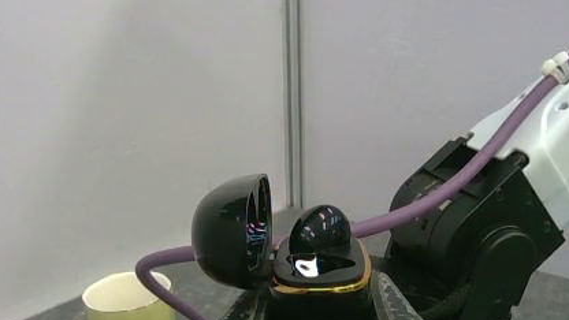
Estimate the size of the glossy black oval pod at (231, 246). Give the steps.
Actual size: about 2.2 cm
Opposite edges: (231, 181), (231, 285)
Size in pixels = 285 - 181 = 104 px
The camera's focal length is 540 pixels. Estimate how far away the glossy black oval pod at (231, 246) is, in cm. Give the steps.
Distance from the camera = focal length * actual size / size in pixels = 540 * 2.2 / 104 = 11.4 cm
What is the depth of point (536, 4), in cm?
75.3
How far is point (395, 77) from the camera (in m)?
0.916
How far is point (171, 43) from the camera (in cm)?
81.3
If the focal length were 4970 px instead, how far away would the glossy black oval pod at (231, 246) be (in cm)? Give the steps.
Distance from the camera = focal length * actual size / size in pixels = 4970 * 2.2 / 104 = 105.1 cm
